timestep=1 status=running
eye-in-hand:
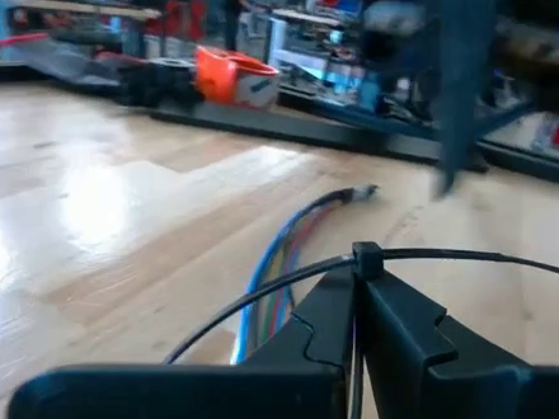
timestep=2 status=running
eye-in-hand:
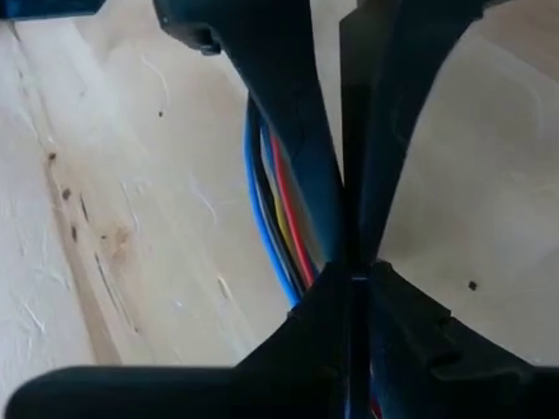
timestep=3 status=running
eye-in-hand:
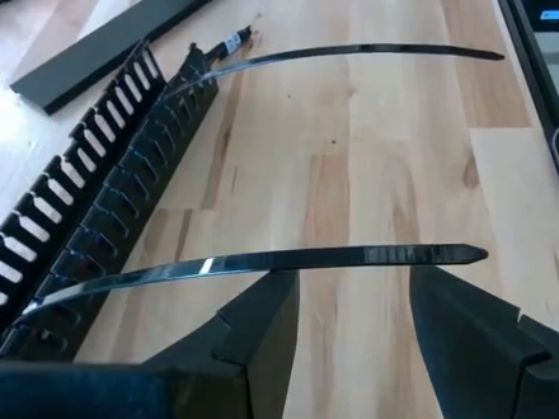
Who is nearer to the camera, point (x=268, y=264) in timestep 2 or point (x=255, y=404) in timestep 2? Point (x=255, y=404) in timestep 2, by the look of it.
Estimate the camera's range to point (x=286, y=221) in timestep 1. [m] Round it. Estimated at 0.30 m.
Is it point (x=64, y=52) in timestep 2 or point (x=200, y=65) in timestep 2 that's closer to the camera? It looks like point (x=200, y=65) in timestep 2 is nearer.
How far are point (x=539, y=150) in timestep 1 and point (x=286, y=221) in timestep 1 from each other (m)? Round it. 0.44 m or so.
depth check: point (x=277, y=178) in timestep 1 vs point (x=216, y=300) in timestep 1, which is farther Looks like point (x=277, y=178) in timestep 1.
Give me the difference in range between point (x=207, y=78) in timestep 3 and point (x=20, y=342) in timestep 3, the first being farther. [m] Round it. Around 0.12 m, I think.
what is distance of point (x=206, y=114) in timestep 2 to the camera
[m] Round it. Approximately 0.18 m.
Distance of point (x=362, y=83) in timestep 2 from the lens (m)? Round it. It's 0.10 m away.
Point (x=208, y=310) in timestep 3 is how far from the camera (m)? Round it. Roughly 0.24 m.
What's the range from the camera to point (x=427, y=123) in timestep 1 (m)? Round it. Roughly 0.57 m from the viewpoint.
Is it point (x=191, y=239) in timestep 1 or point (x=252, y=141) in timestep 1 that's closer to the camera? Point (x=191, y=239) in timestep 1 sits closer.
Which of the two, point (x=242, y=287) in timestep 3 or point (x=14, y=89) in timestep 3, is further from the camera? I'd go with point (x=14, y=89) in timestep 3.
